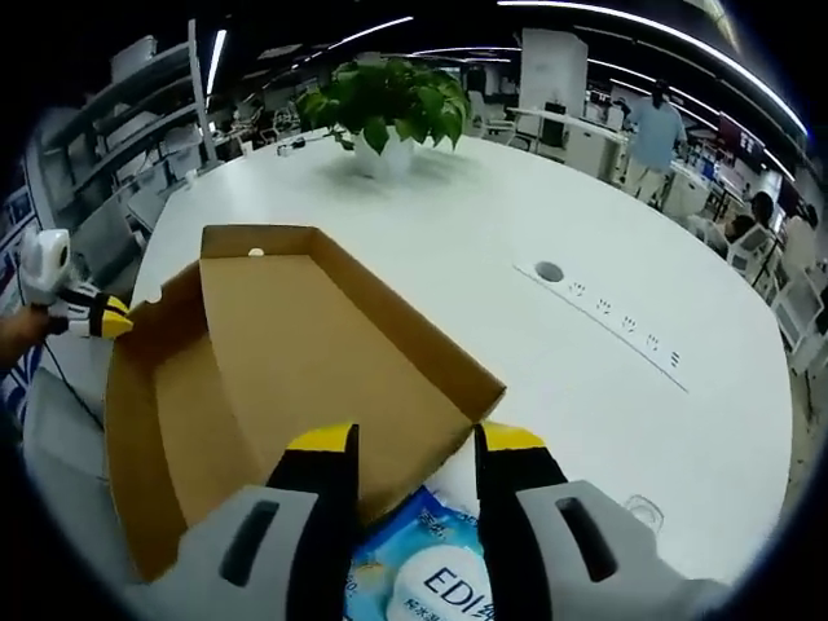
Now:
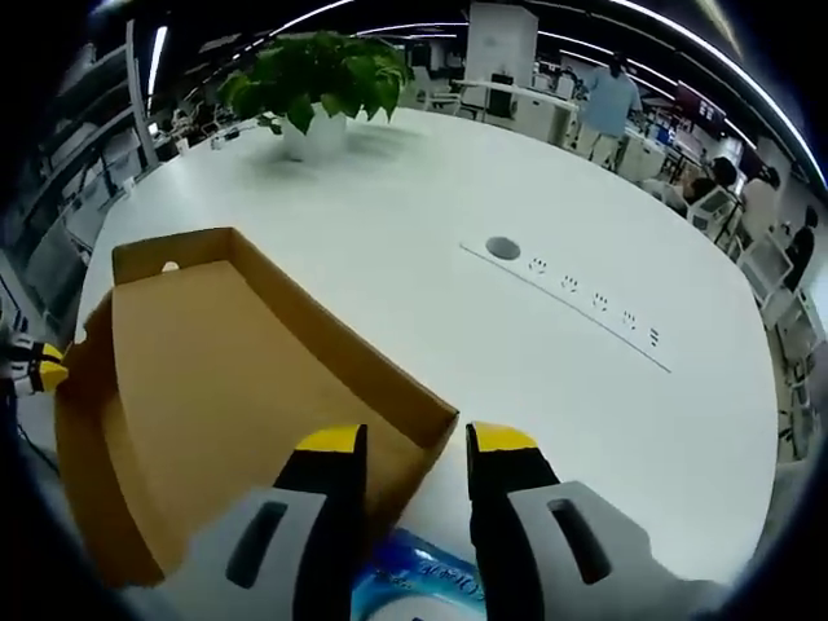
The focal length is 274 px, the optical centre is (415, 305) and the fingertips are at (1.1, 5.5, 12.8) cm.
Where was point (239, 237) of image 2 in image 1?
[324, 237]
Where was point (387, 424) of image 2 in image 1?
[442, 396]
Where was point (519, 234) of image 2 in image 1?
[563, 259]
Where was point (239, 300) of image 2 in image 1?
[321, 290]
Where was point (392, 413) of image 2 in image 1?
[449, 387]
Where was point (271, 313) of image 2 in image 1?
[352, 304]
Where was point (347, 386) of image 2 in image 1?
[415, 366]
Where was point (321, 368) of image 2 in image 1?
[396, 352]
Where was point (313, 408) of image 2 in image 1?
[385, 384]
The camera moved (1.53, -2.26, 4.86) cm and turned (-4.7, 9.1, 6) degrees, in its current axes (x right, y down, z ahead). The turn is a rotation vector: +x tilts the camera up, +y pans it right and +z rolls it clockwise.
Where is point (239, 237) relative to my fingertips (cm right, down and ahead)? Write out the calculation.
Same point in image 1: (324, 237)
Lens distortion: too large to triangulate
Depth: about 23.5 cm
Right of the camera: about -18.3 cm
Down from the camera: about -7.1 cm
Offset = (right, down, depth) - fingertips = (-18.3, -7.1, 23.5) - (1.1, 5.5, 12.8) = (-19.4, -12.6, 10.7) cm
Would closing now pinch that exact spot? no
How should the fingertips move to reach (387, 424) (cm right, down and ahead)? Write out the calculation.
Same point in image 1: (442, 396)
Lens distortion: too large to triangulate
Depth: about 16.6 cm
Right of the camera: about -1.9 cm
Down from the camera: about 7.8 cm
Offset = (right, down, depth) - fingertips = (-1.9, 7.8, 16.6) - (1.1, 5.5, 12.8) = (-3.0, 2.3, 3.8) cm
Would closing now pinch that exact spot? no
